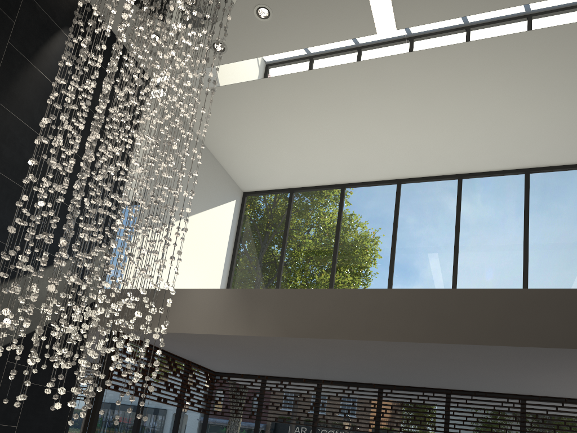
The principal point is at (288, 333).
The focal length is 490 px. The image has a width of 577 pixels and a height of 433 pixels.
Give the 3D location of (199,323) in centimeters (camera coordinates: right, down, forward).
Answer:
(-93, -10, 508)

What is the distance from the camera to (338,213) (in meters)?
7.52

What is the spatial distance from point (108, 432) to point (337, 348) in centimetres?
278

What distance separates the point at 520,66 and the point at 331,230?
10.6ft

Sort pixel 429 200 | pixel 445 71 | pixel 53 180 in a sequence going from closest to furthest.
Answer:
pixel 53 180 < pixel 445 71 < pixel 429 200

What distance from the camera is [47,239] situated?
13.4 feet

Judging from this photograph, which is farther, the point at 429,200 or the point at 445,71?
the point at 429,200

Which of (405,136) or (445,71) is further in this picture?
(405,136)

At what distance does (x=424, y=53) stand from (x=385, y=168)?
2.10 metres

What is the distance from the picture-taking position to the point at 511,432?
19.2 feet

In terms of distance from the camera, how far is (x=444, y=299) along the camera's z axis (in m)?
4.23

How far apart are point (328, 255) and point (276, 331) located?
301 cm

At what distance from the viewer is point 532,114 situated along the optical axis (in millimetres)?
5699

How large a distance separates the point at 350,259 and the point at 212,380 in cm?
278

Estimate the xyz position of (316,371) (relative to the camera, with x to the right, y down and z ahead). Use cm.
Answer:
(36, 50, 626)

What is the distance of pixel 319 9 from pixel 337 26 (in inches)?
9.7

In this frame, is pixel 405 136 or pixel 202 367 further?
pixel 202 367

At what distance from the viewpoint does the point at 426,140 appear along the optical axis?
6380mm

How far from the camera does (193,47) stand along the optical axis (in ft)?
12.7

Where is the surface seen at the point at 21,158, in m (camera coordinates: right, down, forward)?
(-2.40, -1.57, 4.37)

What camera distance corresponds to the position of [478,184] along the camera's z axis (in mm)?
6869

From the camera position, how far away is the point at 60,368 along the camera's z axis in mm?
4846

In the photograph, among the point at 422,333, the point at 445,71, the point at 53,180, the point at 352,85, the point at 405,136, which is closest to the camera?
the point at 422,333
